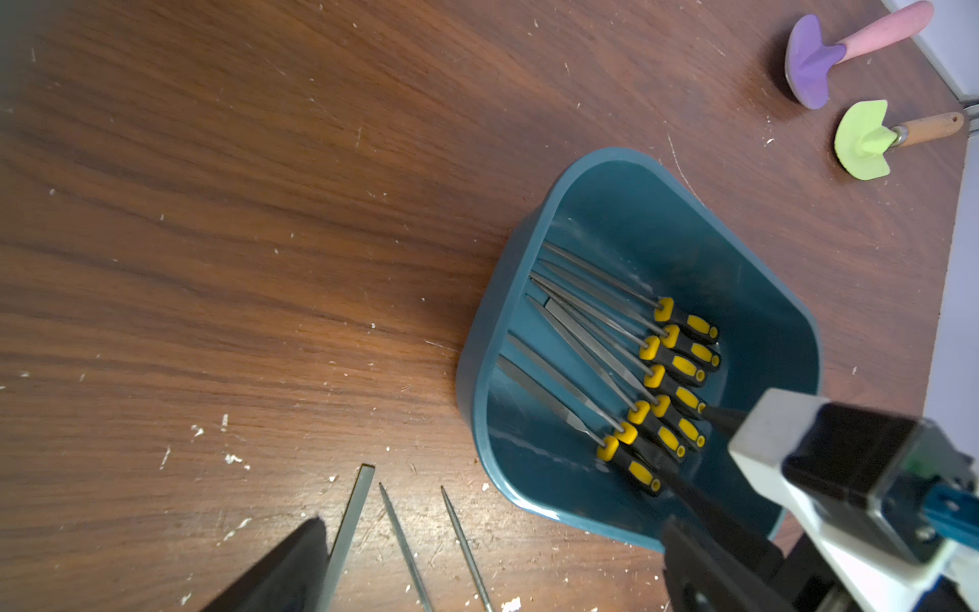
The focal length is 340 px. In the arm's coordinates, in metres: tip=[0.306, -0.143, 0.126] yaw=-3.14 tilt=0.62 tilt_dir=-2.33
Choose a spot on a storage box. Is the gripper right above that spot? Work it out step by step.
Storage box: at (636, 211)
Going straight down, the gripper lands at: (404, 419)
Error right in the picture ≈ 0.124 m
Error up in the picture ≈ 0.111 m
Picture right, in the arm's axes = (cos(yaw), sin(yaw)) = (cos(-3.14), sin(-3.14)) = (-1.000, -0.002)
Picture up, in the arm's axes = (-sin(yaw), cos(yaw)) = (0.002, -1.000)
Move = error right × picture right + error up × picture up = 0.124 × (-1.000, -0.002) + 0.111 × (0.002, -1.000) = (-0.124, -0.111) m
Target = tip + move = (0.306, -0.143) + (-0.124, -0.111) = (0.182, -0.254) m
Length of the move = √((-0.124)² + (-0.111)²) = 0.166 m
Lined up (within 0.02 m)? 0.166 ≥ 0.02, so no
